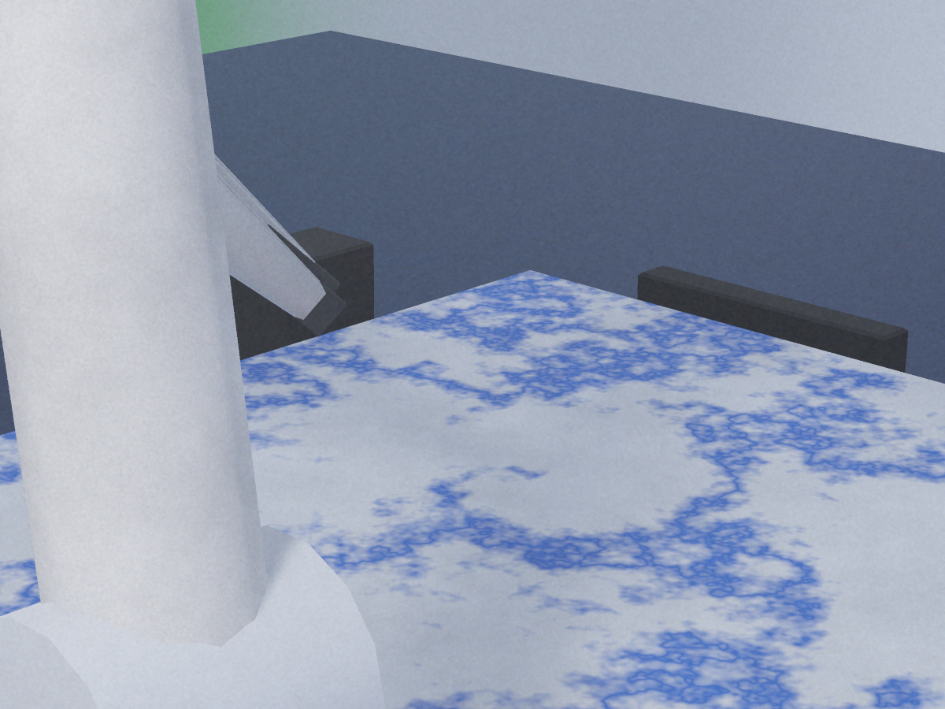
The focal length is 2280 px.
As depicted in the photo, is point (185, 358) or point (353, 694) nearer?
point (185, 358)

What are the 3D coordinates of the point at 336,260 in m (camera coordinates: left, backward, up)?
(0.172, -2.882, 0.119)

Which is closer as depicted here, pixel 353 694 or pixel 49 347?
pixel 49 347

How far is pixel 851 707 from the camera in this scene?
957 millimetres

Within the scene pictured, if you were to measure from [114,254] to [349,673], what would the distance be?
143 millimetres

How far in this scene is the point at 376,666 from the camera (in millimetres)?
663

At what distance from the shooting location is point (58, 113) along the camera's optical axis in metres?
0.594

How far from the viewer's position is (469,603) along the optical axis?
1.050 m

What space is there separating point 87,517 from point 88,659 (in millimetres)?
38

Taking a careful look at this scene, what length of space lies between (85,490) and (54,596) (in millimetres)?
37

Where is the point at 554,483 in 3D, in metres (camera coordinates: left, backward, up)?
(-0.043, -1.189, -0.067)

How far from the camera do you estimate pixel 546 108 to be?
5786mm

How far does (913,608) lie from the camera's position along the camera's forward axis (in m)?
1.049

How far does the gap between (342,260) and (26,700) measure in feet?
7.449

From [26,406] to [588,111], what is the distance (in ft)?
17.026

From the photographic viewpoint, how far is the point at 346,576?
1.077m

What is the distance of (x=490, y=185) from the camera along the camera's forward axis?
5058 mm

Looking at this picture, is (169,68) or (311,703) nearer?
(169,68)

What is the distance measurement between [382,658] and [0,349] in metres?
3.084

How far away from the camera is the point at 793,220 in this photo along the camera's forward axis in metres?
4.805

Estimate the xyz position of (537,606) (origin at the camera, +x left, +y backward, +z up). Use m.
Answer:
(-0.030, -1.047, -0.116)
